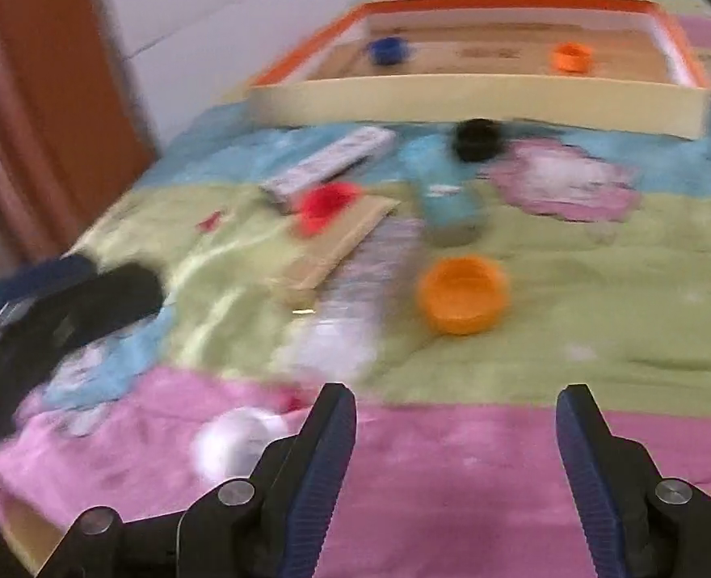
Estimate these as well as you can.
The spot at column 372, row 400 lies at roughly 17 cm from the camera.
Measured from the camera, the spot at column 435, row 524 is 13 cm away.
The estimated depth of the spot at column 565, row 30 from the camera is 38 cm.
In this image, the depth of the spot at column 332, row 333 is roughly 17 cm.
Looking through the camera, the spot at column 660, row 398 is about 13 cm away.
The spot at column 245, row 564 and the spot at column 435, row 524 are 8 cm apart.
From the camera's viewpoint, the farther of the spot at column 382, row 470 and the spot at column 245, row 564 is the spot at column 382, row 470.
